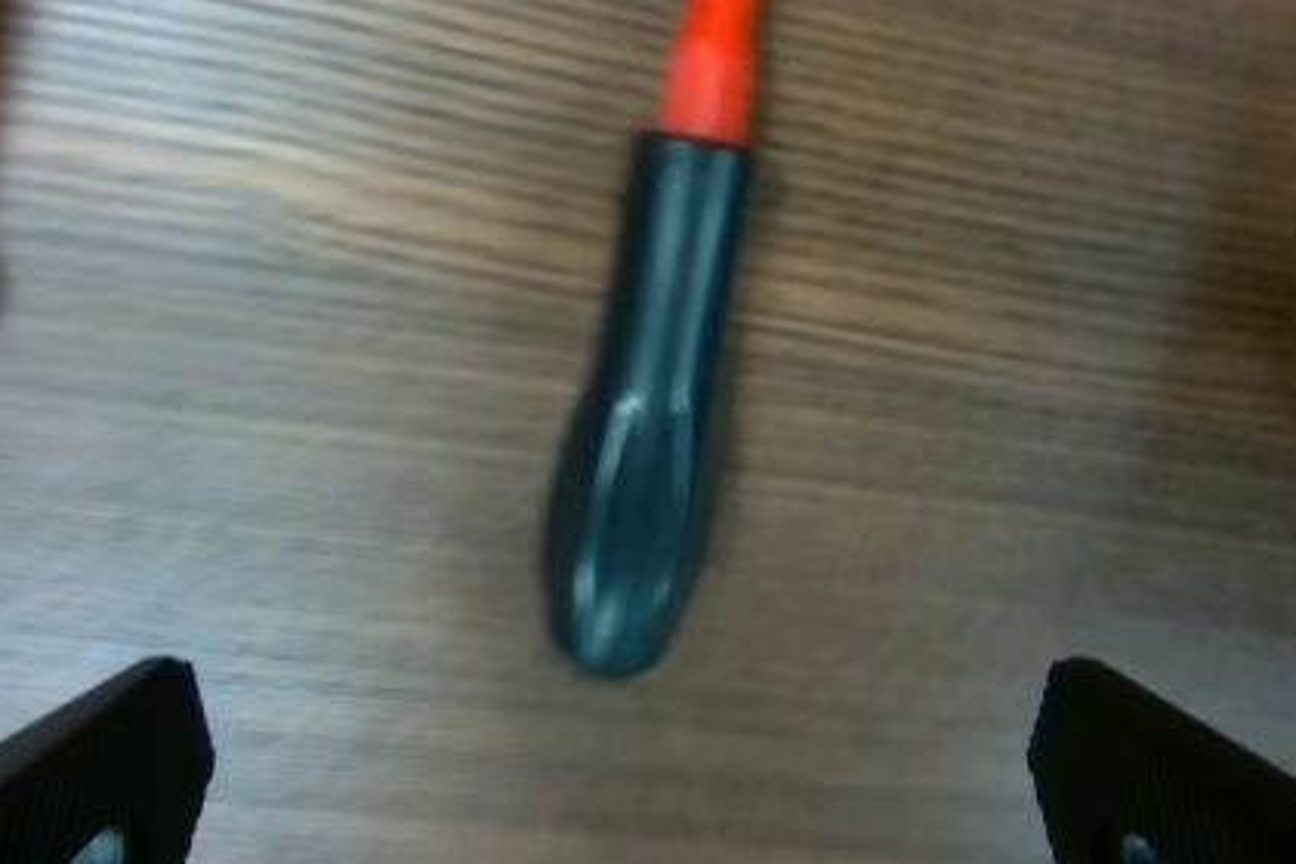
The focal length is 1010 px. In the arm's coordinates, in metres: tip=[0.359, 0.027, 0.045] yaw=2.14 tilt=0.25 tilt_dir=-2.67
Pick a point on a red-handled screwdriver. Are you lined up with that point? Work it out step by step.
Red-handled screwdriver: at (643, 439)
Going straight down, the gripper lands at: (612, 530)
Gap right in the image ≈ 0.004 m
Gap up in the image ≈ 0.013 m
Image right, in the arm's axes = (cos(yaw), sin(yaw)) = (cos(2.14), sin(2.14)) = (-0.539, 0.842)
Image up, in the arm's axes = (-sin(yaw), cos(yaw)) = (-0.842, -0.539)
Move = gap right × image right + gap up × image up = 0.004 × (-0.539, 0.842) + 0.013 × (-0.842, -0.539) = (-0.013, -0.004) m
New position = tip + move = (0.359, 0.027) + (-0.013, -0.004) = (0.346, 0.023) m
Distance to move = √((-0.013)² + (-0.004)²) = 0.014 m
Lined up (within 0.02 m)? 0.014 < 0.02, so yes
